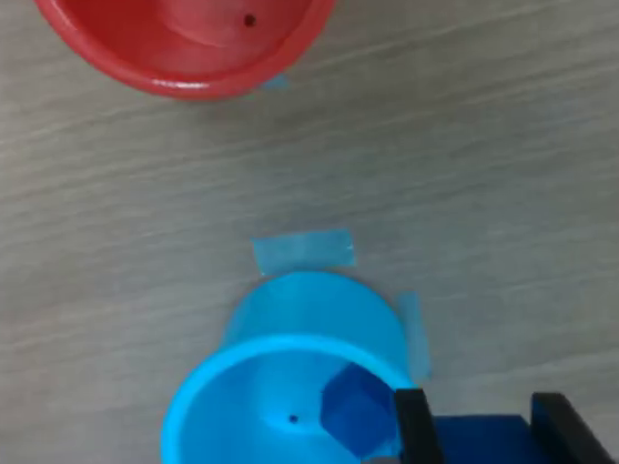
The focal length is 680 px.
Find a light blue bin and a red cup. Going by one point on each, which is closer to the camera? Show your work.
Light blue bin: at (247, 407), depth ≈ 30.4 cm
Red cup: at (191, 14), depth ≈ 26.3 cm
Compare the depths: 26.3 < 30.4
Closer to the camera: red cup
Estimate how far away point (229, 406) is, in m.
0.29
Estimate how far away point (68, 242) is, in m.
0.30
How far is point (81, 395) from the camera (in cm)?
32.6
